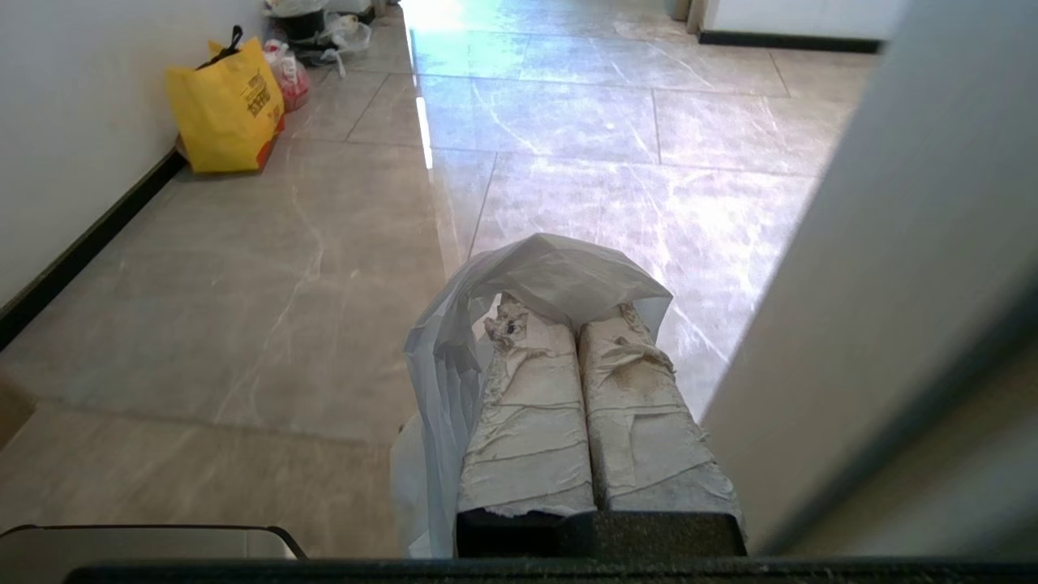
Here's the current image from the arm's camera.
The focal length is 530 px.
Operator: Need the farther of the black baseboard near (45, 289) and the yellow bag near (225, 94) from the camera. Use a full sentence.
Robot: Looking at the black baseboard near (45, 289) and the yellow bag near (225, 94), the one further back is the yellow bag.
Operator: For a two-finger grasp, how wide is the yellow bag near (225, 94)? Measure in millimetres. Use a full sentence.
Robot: The span of the yellow bag near (225, 94) from edge to edge is 258mm.
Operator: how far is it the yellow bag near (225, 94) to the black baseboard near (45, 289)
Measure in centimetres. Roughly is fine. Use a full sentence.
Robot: The estimated distance from the black baseboard near (45, 289) to the yellow bag near (225, 94) is 53cm.
